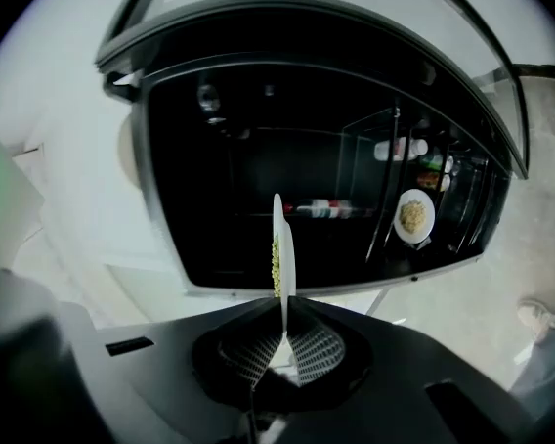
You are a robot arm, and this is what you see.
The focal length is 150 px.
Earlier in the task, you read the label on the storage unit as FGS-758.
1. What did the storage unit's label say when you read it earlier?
The storage unit's label said FGS-758.
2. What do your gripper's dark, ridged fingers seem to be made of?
Rubber or soft plastic
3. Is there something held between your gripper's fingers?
Yes, there is.
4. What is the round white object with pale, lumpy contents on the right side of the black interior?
A plate of food
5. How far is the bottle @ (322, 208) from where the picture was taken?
0.445 metres.
